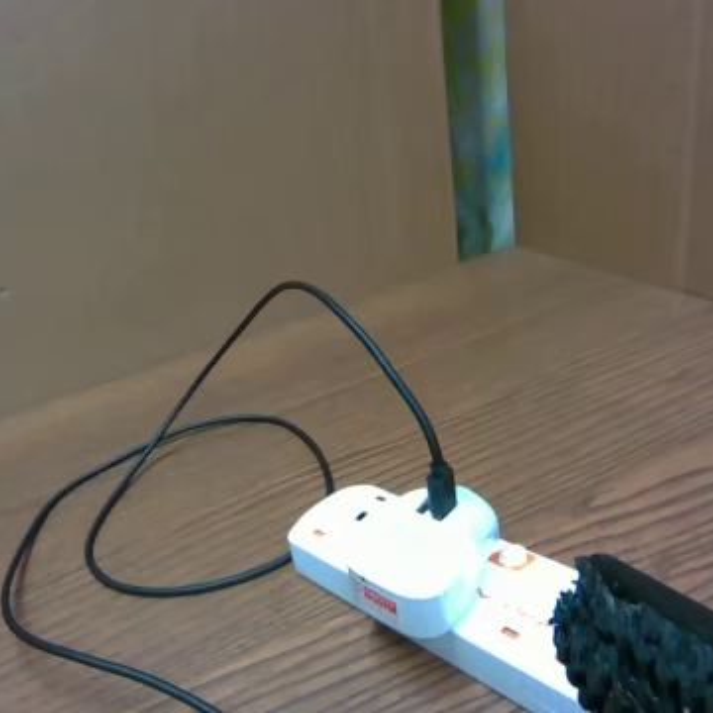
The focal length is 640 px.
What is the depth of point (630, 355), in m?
0.498
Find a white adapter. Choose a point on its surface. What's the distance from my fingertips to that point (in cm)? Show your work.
Where the fingertips would meet: pixel (262, 589), depth ≈ 9.5 cm
White adapter: pixel (448, 583), depth ≈ 26.9 cm
Ahead = object depth − fingertip depth = 26.9 − 9.5 = 17.4 cm
Right of the fingertips ≈ 7.8 cm
Down from the fingertips ≈ 6.2 cm
Total distance = √(ahead² + right² + down²) = √(17.4² + 7.8² + 6.2²) = 20.1 cm
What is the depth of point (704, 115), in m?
0.501
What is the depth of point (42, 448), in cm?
55.4
